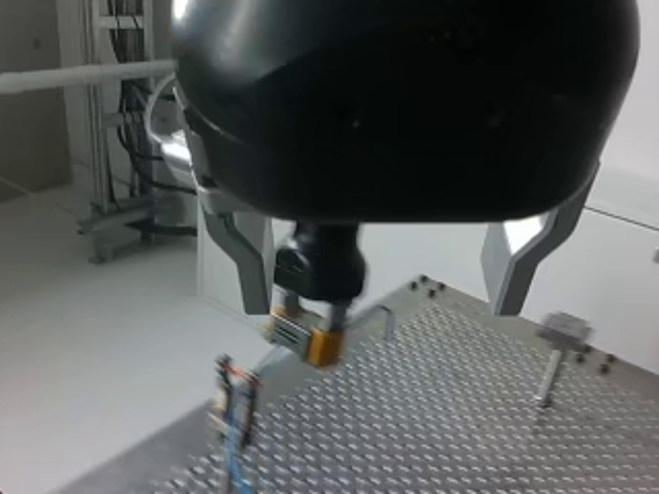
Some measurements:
Is it the case that the spot at pixel column 219, row 472 is closer to the camera than the spot at pixel column 649, row 324?
yes
Is it the case that the spot at pixel column 519, row 320 is closer to the camera than the spot at pixel column 180, row 441?
no
Is it the case that the spot at pixel column 495, row 414 is closer to the camera than the spot at pixel column 206, row 295?
yes
Tell me if the spot at pixel column 361, row 369 is nearer to the camera than 1500 millimetres.
yes
What distance separates the spot at pixel column 519, row 320 from the spot at pixel column 495, row 414? Tell me briefly.
About 215 millimetres apart.
